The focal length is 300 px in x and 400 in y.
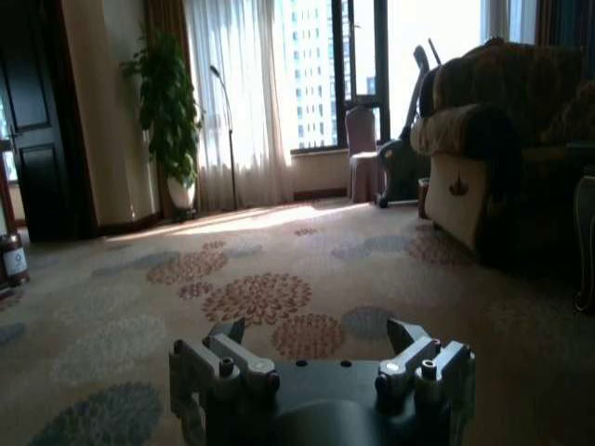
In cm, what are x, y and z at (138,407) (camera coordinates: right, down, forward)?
(-52.2, 43.8, 97.2)

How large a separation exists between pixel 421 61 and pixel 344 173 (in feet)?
4.694

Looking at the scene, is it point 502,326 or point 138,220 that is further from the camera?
point 138,220

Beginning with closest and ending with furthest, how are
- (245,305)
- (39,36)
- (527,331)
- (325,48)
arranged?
(527,331) → (245,305) → (39,36) → (325,48)

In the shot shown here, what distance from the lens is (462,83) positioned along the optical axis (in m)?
2.050

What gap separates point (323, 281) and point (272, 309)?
36.5 centimetres

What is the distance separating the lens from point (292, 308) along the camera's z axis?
1.462 m

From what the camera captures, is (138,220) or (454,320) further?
(138,220)

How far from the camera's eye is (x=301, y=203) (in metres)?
4.003

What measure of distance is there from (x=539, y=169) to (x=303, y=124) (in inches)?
122.98

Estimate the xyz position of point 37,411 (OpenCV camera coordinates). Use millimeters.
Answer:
(-875, 460, 1006)

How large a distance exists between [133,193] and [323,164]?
241.0 centimetres

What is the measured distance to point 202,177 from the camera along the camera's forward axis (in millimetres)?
4286

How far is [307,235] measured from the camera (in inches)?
102.25

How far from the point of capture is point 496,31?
12.191ft

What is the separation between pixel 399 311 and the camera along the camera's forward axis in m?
1.331

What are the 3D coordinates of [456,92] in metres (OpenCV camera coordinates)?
(1.072, -0.696, 2.051)

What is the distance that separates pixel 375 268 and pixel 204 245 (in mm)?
1548

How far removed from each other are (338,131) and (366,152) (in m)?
0.543

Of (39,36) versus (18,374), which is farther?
(39,36)

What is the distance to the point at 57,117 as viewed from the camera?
3154 millimetres

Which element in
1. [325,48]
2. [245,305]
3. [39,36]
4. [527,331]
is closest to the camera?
[527,331]

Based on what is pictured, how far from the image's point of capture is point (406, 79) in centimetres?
407.5
